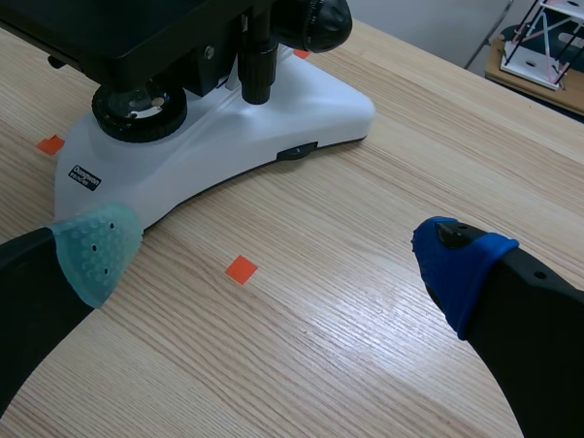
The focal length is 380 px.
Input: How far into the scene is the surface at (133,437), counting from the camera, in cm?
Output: 23.7 centimeters
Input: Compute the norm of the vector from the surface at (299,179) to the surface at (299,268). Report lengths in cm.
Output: 9.1 centimeters
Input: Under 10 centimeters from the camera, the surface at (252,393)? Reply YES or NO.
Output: NO
